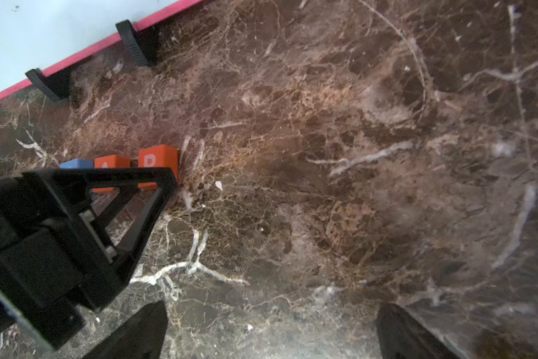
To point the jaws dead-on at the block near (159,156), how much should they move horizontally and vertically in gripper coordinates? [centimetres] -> Go 9.0 centimetres to the left and 3.3 centimetres up.
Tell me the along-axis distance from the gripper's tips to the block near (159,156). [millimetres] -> 105 millimetres or so.
